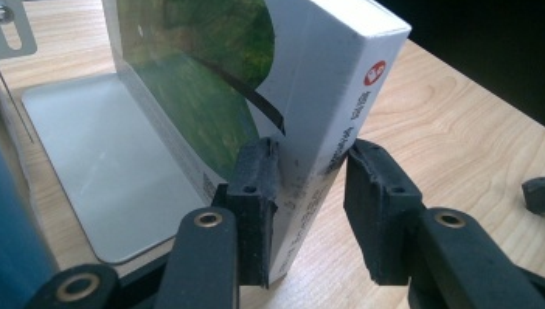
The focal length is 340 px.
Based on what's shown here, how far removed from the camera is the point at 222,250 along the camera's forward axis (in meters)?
0.061

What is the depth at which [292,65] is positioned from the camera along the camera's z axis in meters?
0.079

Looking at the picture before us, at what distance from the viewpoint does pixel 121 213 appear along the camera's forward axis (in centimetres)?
16.7

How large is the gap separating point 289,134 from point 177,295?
49 millimetres

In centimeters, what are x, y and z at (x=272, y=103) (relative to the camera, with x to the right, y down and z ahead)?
(0.0, -1.4, 9.0)

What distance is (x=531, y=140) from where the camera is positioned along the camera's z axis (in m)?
0.293

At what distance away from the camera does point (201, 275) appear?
0.182ft

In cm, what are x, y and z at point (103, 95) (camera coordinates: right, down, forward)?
(-11.0, -3.8, 21.8)

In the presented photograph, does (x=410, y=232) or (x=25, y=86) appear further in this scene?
(x=25, y=86)

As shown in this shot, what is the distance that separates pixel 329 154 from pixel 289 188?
0.67 inches

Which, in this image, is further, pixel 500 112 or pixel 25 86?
pixel 500 112

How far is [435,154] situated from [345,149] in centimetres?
19.0

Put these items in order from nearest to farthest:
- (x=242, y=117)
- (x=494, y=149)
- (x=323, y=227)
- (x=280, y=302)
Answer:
(x=242, y=117), (x=280, y=302), (x=323, y=227), (x=494, y=149)

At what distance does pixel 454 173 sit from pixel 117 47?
245 millimetres

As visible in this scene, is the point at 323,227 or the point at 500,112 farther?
the point at 500,112

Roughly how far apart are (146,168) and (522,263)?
22.7 cm

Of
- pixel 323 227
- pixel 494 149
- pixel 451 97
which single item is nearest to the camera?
pixel 323 227

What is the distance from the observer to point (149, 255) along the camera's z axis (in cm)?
15.8

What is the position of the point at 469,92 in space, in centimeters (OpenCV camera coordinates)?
(19.4, -6.1, 32.7)

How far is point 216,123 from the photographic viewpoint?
13.1 centimetres

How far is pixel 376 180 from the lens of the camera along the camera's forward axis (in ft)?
0.256

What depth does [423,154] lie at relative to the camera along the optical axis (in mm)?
247

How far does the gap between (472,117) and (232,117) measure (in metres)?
0.267
